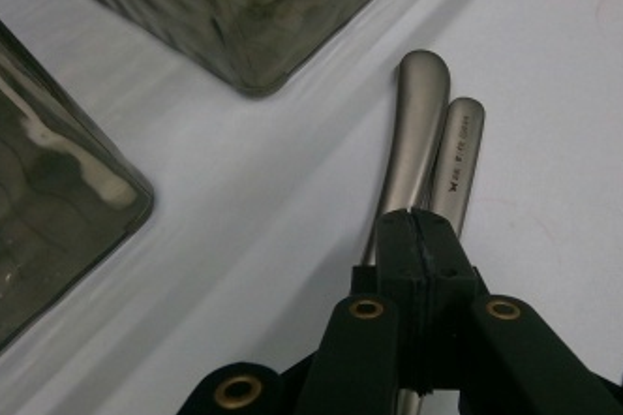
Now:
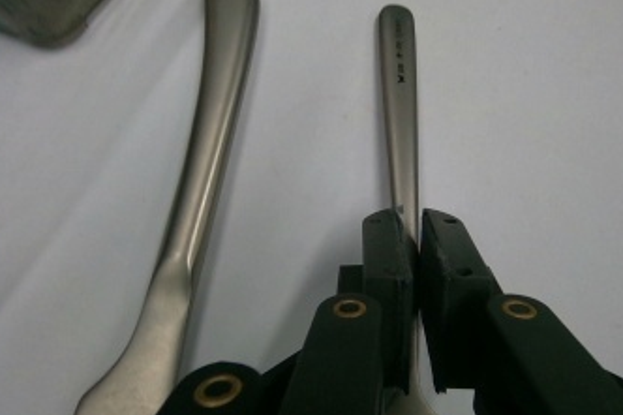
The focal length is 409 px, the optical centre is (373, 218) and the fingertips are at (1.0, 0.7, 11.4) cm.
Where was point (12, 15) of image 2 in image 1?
[232, 67]
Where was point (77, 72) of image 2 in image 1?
[269, 123]
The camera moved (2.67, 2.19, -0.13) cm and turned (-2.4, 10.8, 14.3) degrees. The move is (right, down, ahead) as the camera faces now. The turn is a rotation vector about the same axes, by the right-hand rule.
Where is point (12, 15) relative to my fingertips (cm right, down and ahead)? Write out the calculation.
In image 1: (232, 67)
Lens distortion: small
Corrected for the turn = (232, 67) rotated by (2.4, -10.8, -14.3) degrees = (95, 86)
Shift in x = 95 - 12 = 83 px
Pixels from centre = 95 - 373 = -278 px
Depth = (focal length · move right - pixels from centre · move ahead) / shift = (409 · 2.67 - (-278) · (-0.13)) / 83 = (1092.03 - 36.14) / 83 = 1055.89 / 83 = 12.7 cm
Right of the camera = (x - centre x) · depth / focal length = (12 - 373) · 12.7 / 409 = -11.2 cm
Down from the camera = (y - centre y) · depth / focal length = (15 - 218) · 12.7 / 409 = -6.3 cm
From the fingertips = (right, down, depth) - fingertips = (-11.2, -6.3, 12.7) - (1.0, 0.7, 11.4) = (-12.2, -7.0, 1.3) cm
Is that point where the fingertips would close? no
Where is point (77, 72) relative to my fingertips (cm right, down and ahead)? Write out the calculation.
In image 1: (269, 123)
Lens distortion: small
Corrected for the turn = (269, 123) rotated by (2.4, -10.8, -14.3) degrees = (156, 138)
Shift in x = 156 - 77 = 79 px
Pixels from centre = 156 - 373 = -217 px
Depth = (focal length · move right - pixels from centre · move ahead) / shift = (409 · 2.67 - (-217) · (-0.13)) / 79 = (1092.03 - 28.21) / 79 = 1063.82 / 79 = 13.5 cm
Right of the camera = (x - centre x) · depth / focal length = (77 - 373) · 13.5 / 409 = -9.8 cm
Down from the camera = (y - centre y) · depth / focal length = (72 - 218) · 13.5 / 409 = -4.8 cm
From the fingertips = (right, down, depth) - fingertips = (-9.8, -4.8, 13.5) - (1.0, 0.7, 11.4) = (-10.8, -5.5, 2.1) cm
Is that point where the fingertips would close? no
